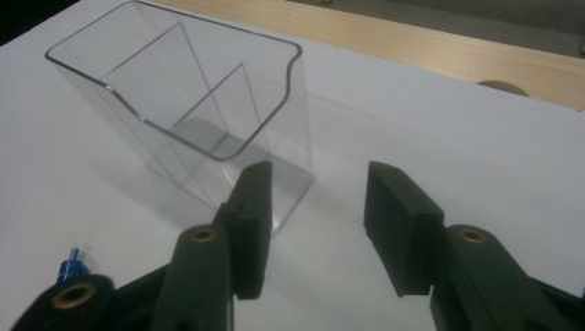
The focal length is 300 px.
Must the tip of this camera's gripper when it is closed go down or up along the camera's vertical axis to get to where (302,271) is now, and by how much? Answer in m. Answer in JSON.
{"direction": "down", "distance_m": 0.055}

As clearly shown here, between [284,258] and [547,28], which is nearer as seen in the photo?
[284,258]

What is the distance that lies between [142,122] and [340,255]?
5.08 inches

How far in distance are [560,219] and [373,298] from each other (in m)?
0.122

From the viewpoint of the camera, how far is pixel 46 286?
0.189 m

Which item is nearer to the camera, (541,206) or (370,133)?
(541,206)

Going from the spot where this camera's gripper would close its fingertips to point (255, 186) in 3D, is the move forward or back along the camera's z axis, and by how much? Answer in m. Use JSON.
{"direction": "back", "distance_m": 0.028}

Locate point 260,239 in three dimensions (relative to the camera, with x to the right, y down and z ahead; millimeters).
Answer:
(-8, 18, 74)

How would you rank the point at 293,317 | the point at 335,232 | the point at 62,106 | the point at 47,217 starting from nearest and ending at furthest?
1. the point at 293,317
2. the point at 335,232
3. the point at 47,217
4. the point at 62,106

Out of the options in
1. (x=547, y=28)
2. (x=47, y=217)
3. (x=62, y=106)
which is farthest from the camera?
(x=547, y=28)

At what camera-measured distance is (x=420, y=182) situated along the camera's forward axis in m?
0.201

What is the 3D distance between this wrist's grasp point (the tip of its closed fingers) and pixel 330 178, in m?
0.100

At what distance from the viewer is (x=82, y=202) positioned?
0.225 meters

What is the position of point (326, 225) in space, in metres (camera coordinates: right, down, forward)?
(0.022, 0.038, 0.191)

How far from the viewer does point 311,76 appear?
27.7 cm

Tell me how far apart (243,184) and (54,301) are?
48 mm

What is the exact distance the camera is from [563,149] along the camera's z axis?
0.664 feet

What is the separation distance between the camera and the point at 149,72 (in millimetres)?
186

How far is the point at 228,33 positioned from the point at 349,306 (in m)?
0.159

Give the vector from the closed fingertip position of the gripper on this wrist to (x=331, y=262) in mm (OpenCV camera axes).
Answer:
(15, 51, 65)

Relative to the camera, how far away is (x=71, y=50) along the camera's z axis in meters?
0.166

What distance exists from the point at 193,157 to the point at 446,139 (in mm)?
178

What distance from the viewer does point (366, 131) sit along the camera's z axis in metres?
0.232

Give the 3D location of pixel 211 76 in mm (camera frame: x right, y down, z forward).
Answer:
(-51, -57, 192)

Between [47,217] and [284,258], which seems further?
[47,217]

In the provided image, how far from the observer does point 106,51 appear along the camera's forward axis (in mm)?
180

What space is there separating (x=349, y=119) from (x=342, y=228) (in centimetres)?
9.4
